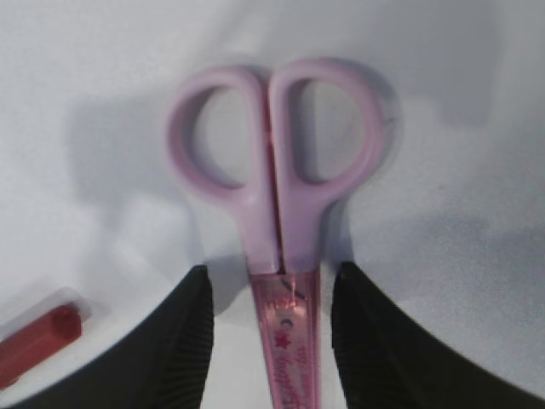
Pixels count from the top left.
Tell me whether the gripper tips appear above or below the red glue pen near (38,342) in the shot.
In the shot, the gripper tips are above the red glue pen near (38,342).
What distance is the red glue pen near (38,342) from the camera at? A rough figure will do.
Looks like 12 centimeters.
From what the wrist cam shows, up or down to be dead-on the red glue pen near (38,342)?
I'd say down.
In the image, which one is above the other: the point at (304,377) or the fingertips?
In the image, the fingertips are above the point at (304,377).
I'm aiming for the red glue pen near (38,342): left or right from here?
Left.
